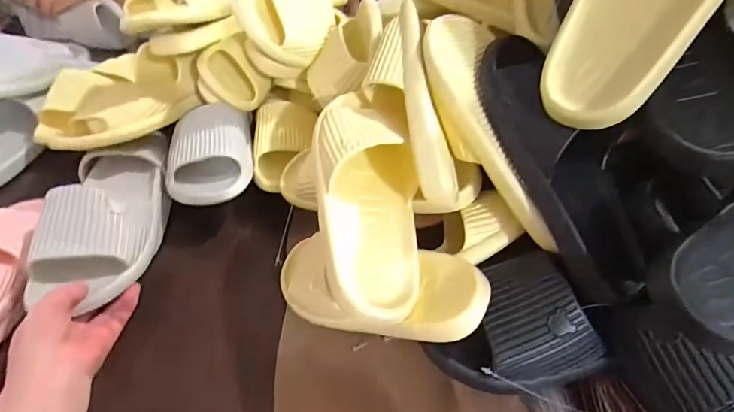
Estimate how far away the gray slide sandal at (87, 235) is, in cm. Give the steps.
Endpoints: (93, 150), (93, 310)
Real span ~ 19.2 cm
Apparent span = 310 - 150 = 160 px
Focal length ~ 430 px
Depth = focal length * real span / apparent span = 430 * 19.2 / 160 = 51.6 cm
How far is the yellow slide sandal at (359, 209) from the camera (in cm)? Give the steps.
Endpoints: (355, 93), (374, 323)
Real span ~ 22.5 cm
Apparent span = sqrt((374 - 355)**2 + (323 - 93)**2) = 231 px
Depth = focal length * real span / apparent span = 430 * 22.5 / 231 = 41.9 cm
